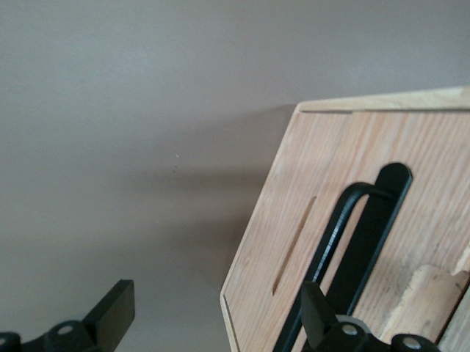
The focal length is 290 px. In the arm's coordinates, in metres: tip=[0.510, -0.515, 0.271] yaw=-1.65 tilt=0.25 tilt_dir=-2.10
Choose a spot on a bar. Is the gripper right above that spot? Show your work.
Bar: pixel (352, 249)
Where the gripper would land: (186, 168)
Gap right in the picture ≈ 0.102 m
Gap up in the picture ≈ -0.010 m
Picture right, in the arm's axes = (cos(yaw), sin(yaw)) = (cos(-1.65), sin(-1.65)) = (-0.079, -0.997)
Picture up, in the arm's axes = (-sin(yaw), cos(yaw)) = (0.997, -0.079)
Move = gap right × picture right + gap up × picture up = 0.102 × (-0.079, -0.997) + (-0.010) × (0.997, -0.079) = (-0.018, -0.101) m
Target = tip + move = (0.510, -0.515) + (-0.018, -0.101) = (0.492, -0.616) m
Length of the move = √((-0.018)² + (-0.101)²) = 0.103 m
Lined up (within 0.02 m)? 0.103 ≥ 0.02, so no
